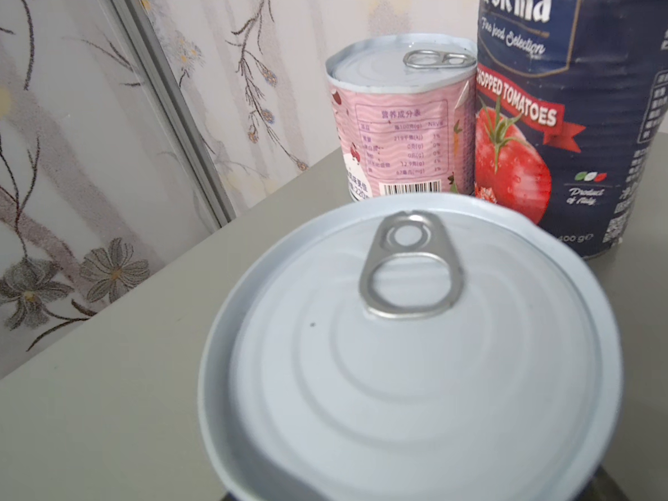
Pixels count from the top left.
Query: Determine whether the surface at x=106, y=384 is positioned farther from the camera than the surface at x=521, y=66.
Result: Yes
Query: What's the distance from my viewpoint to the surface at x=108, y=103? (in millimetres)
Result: Its depth is about 680 millimetres.
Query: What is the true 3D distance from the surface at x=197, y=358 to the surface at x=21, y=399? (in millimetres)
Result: About 58 millimetres apart.
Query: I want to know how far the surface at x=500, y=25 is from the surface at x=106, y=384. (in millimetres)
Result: I'd say 181 millimetres.
